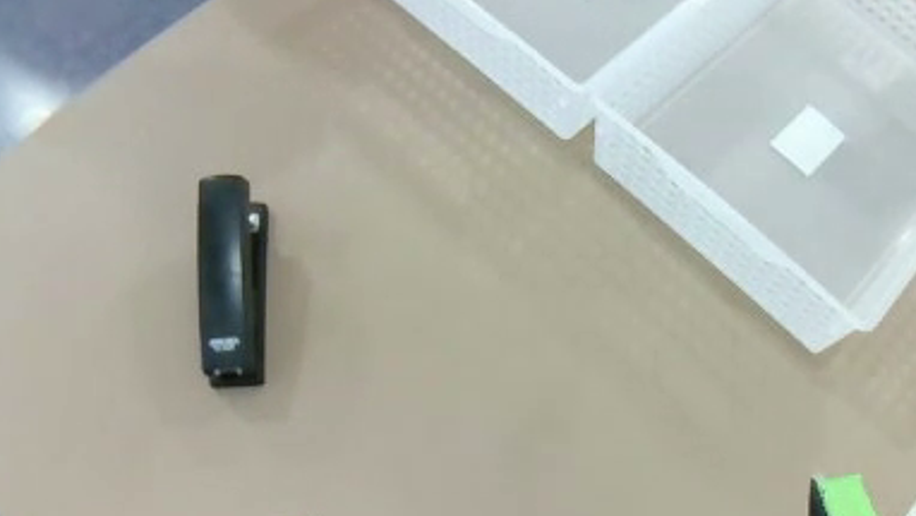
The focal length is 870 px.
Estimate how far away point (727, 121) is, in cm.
58.8
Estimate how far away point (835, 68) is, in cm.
61.6
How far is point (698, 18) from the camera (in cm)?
55.1
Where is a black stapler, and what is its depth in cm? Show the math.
Position in the image: (236, 224)
Edge pixels: (232, 176), (232, 385)
Span in pixels = 385 - 176 = 209 px
Real span: about 11.9 cm
Depth = focal length * real span / span in pixels = 870 * 11.9 / 209 = 49.5 cm
